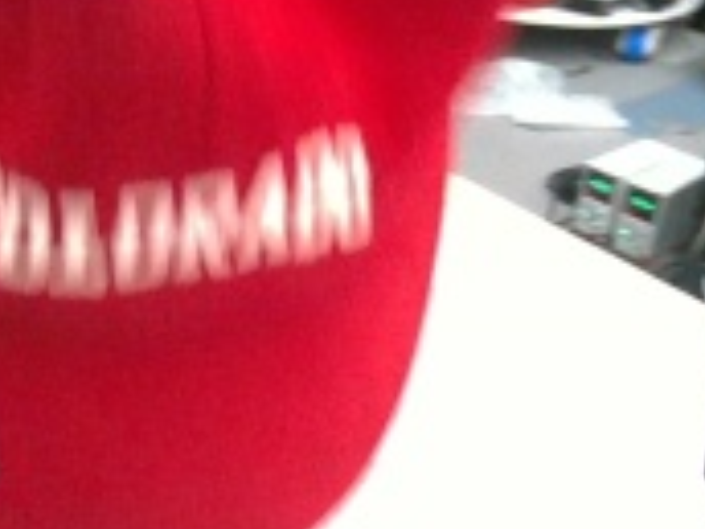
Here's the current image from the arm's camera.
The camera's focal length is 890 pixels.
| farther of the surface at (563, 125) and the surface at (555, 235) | The surface at (563, 125). |
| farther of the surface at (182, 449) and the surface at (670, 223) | The surface at (670, 223). |
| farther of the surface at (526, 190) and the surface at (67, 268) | The surface at (526, 190). |
